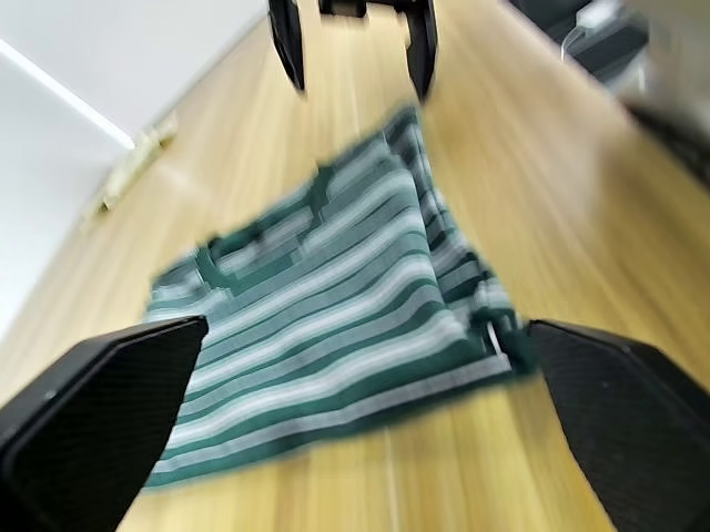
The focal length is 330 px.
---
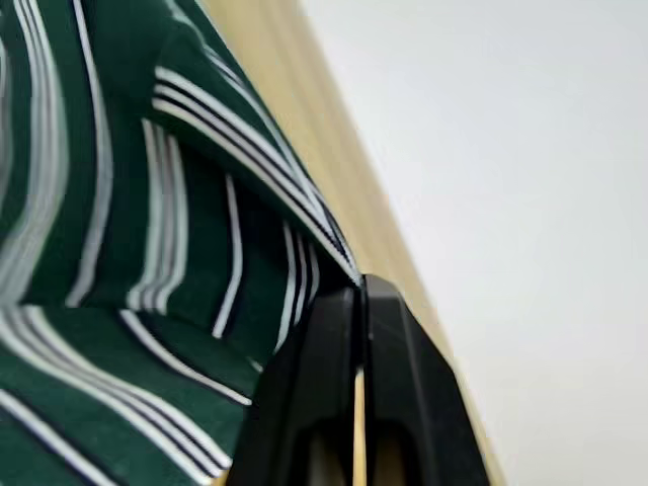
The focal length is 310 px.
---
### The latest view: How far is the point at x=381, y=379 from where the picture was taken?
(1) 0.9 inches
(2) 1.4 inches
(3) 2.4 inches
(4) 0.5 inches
3

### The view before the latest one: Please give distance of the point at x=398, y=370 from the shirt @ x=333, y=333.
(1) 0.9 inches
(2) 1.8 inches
2

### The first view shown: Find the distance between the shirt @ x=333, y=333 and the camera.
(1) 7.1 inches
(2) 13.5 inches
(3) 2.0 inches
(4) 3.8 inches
1

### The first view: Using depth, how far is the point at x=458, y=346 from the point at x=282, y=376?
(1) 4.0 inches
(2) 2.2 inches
1

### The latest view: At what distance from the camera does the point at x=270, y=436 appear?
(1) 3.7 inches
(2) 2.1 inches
2

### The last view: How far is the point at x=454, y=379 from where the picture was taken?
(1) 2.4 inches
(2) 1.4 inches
1

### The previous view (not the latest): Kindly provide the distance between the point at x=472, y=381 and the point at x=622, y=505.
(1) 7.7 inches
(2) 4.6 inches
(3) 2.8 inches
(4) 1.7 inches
3

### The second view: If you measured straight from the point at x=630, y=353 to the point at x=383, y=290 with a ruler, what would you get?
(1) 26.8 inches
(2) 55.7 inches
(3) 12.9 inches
1

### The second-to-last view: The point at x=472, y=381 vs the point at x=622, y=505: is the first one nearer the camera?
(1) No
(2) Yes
1

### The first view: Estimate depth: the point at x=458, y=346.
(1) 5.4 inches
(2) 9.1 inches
1

